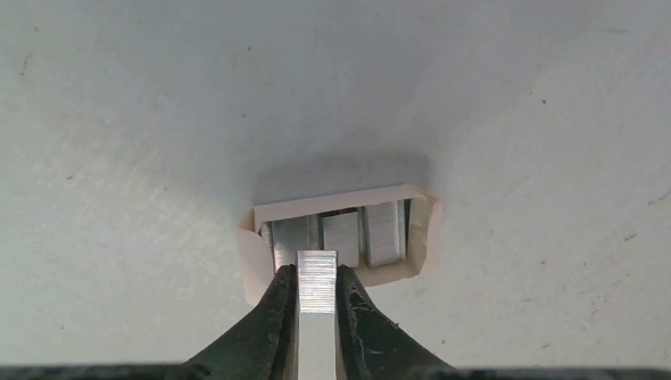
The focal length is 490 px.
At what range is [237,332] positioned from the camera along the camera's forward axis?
0.09 metres

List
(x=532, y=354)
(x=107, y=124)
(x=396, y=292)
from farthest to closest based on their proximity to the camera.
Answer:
(x=532, y=354)
(x=396, y=292)
(x=107, y=124)

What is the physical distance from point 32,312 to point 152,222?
5.0 cm

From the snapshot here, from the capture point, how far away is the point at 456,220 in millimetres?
182

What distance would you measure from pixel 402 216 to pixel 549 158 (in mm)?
63

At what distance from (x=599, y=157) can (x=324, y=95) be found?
0.368ft

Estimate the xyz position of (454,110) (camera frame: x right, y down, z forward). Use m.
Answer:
(0.038, -0.025, 0.162)

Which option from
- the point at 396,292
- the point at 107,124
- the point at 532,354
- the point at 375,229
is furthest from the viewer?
the point at 532,354

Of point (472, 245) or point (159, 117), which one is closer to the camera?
point (159, 117)

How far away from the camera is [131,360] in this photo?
0.17m

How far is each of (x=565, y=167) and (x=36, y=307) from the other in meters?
0.19

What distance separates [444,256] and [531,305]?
0.06 metres

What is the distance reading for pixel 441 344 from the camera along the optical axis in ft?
0.69

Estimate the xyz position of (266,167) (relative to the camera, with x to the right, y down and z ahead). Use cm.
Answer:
(-2.2, -0.7, 15.2)

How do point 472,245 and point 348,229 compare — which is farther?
point 472,245

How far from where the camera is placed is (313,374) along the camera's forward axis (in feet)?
0.65

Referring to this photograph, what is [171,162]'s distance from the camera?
143 millimetres

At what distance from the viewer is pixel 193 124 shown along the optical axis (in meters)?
0.14

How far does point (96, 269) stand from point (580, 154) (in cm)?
17.4

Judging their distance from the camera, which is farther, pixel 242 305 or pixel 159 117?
pixel 242 305

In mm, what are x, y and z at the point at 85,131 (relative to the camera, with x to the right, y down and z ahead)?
(-69, -16, 133)

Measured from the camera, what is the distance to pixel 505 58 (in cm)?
15.9

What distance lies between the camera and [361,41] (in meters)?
0.14
